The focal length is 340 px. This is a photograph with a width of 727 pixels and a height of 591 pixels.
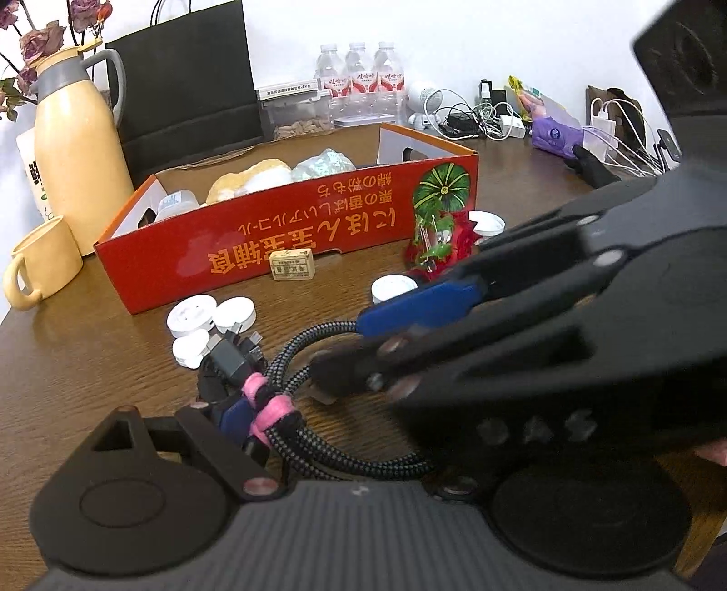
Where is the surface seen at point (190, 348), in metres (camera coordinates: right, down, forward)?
(-0.106, 0.028, 0.192)

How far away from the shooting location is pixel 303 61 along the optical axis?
0.56m

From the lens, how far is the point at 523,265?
113mm

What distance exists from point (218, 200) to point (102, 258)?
6.04 inches

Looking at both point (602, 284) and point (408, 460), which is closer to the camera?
point (602, 284)

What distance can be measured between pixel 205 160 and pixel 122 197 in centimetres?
14.2

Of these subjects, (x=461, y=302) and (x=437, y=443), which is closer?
(x=437, y=443)

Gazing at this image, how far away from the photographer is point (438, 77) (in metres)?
0.67

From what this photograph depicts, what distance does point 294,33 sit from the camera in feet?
1.68

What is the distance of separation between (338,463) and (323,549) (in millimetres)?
69

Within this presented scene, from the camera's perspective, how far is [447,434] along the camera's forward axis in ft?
0.21

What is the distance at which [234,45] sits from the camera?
15.96 inches

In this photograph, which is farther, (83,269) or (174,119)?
(174,119)

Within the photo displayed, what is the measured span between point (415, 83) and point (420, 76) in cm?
5.3

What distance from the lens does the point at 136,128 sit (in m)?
0.43

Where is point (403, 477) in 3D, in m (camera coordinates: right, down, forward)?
(0.015, 0.062, 0.109)

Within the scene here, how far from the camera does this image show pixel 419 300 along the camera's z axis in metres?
0.13

